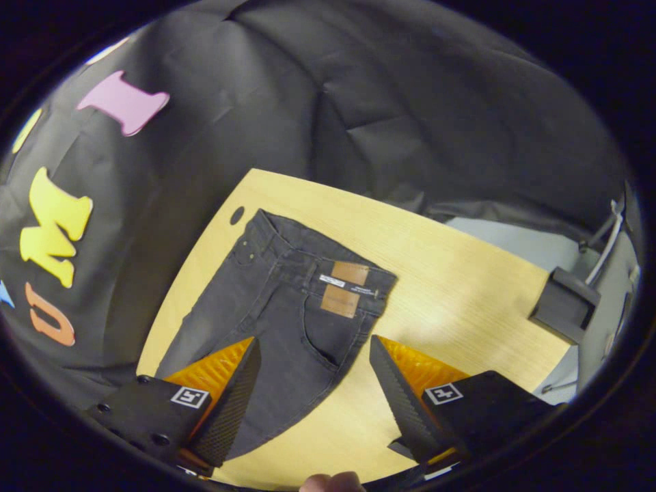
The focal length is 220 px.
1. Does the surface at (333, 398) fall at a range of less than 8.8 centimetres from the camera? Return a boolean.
false
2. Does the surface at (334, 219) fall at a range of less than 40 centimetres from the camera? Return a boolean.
true
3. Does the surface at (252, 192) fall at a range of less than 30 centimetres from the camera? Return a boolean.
false
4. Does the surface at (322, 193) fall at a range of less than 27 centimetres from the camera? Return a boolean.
false
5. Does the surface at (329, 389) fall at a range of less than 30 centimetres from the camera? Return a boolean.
true
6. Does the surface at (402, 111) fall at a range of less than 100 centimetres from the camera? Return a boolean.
true
